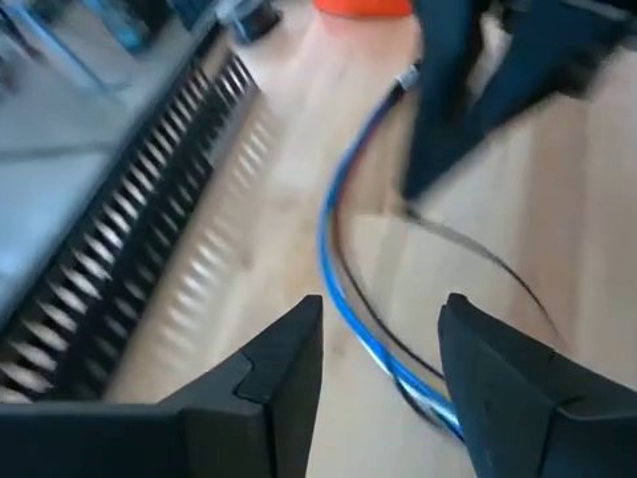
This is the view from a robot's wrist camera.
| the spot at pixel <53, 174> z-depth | 2743 millimeters |
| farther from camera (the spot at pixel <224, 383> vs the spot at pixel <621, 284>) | The spot at pixel <621, 284> |
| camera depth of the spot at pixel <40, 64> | 3423 millimeters |
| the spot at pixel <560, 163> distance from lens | 232 millimeters |
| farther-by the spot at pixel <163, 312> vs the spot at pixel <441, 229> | 64 millimeters |
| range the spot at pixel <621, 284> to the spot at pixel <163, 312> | 275 millimeters |
